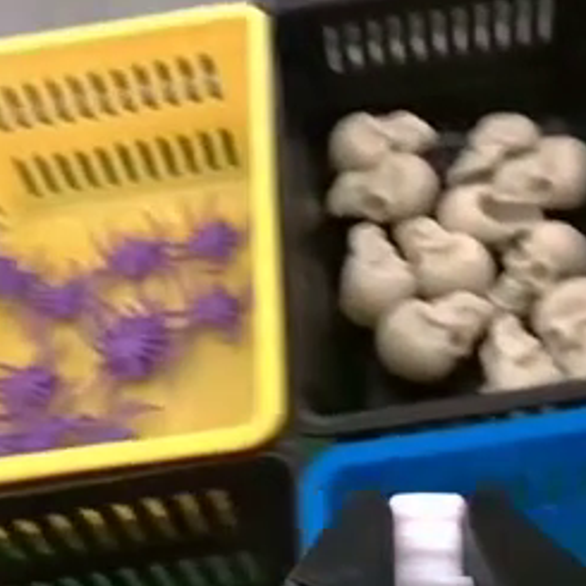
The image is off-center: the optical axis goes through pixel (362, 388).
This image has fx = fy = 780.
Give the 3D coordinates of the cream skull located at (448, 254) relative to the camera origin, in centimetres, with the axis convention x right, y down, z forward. [2.2, -3.7, 21.9]
